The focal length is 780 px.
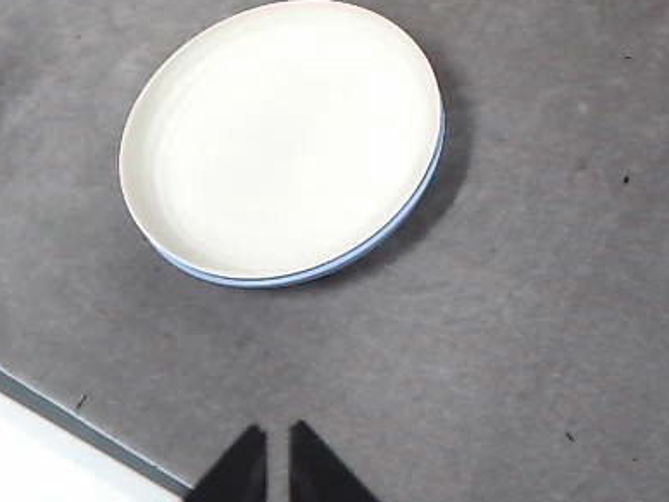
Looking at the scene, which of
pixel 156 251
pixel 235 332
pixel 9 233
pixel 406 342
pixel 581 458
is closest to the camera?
pixel 581 458

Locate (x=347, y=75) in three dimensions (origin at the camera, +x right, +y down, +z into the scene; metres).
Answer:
(0.008, -0.114, 0.507)

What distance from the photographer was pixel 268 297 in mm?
453

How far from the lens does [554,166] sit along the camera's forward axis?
44.9 centimetres

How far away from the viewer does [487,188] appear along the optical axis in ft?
1.486

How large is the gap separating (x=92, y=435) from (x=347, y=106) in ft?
0.834

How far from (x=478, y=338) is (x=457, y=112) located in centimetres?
15.3

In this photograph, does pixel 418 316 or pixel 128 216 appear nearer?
pixel 418 316

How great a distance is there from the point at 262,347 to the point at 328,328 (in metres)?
0.039

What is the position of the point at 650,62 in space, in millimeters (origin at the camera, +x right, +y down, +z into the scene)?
(182, -109, 470)

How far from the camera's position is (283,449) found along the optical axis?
0.401 meters

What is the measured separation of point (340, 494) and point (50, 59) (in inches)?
23.49

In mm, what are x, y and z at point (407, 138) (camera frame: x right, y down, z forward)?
(43, -66, 463)

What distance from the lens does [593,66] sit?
479 millimetres

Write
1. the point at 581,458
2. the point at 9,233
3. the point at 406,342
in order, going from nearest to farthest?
the point at 581,458 → the point at 406,342 → the point at 9,233

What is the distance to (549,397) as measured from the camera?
384 millimetres

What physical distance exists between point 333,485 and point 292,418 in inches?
12.45

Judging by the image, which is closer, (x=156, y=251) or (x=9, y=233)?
(x=156, y=251)

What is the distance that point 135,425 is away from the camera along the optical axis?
16.90 inches

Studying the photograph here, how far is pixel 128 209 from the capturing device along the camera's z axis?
1.690ft

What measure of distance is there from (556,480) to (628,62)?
25.2 cm

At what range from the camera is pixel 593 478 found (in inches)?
14.19
